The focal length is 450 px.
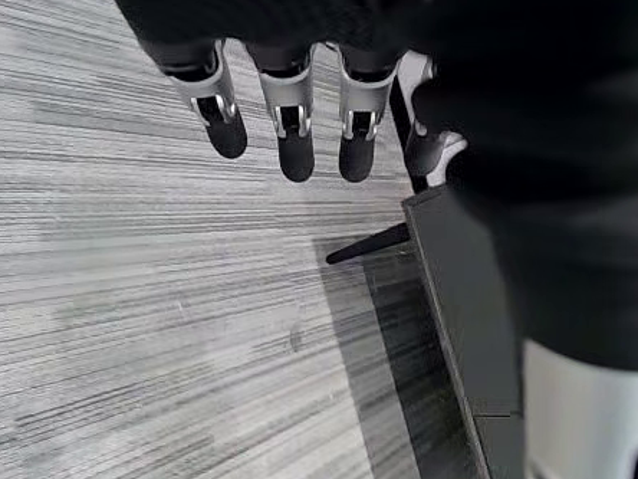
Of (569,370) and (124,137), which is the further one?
(124,137)

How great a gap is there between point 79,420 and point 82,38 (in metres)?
0.54

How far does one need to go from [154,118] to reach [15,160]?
0.703 feet

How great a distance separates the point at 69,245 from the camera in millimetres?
604

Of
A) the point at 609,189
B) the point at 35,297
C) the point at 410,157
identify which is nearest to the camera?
the point at 609,189

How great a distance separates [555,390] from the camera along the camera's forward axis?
91 millimetres

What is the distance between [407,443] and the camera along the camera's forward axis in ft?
3.14

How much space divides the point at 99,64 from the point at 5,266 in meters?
0.33

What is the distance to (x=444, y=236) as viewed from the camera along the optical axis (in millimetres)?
734

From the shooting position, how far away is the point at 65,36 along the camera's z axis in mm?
671

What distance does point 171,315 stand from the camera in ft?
2.20

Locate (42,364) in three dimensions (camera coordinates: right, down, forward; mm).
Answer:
(-324, 147, 546)

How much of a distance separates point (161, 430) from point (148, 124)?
455mm

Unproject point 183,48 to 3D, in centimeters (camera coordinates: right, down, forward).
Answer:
(-2.9, -4.1, 9.9)

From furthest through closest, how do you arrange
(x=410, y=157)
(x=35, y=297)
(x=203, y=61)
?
(x=35, y=297)
(x=410, y=157)
(x=203, y=61)

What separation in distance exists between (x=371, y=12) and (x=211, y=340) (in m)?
0.69

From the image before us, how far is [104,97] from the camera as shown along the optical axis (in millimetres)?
689

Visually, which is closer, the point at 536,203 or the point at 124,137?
the point at 536,203

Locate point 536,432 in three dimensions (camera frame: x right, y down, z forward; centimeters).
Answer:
(5.0, 4.4, 10.3)

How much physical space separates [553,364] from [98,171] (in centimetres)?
67.9

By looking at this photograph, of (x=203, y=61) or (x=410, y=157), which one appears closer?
(x=203, y=61)

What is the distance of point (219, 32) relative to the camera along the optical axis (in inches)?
3.34

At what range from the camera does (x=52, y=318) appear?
0.57 metres
